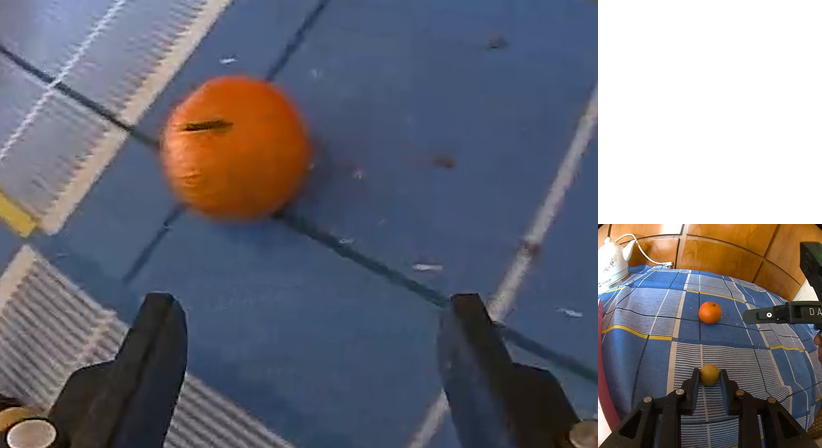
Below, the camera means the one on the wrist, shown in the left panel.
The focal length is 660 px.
Planning a pinch grasp on the orange at pixel x=237, y=148: how wide is it? Roughly is fine. Reply in plain English.
About 42mm, judging by the image.
Tell me the distance from the viewpoint to the orange at pixel x=237, y=148. Roughly is fine. Reply in plain English.
Estimated at 170mm.
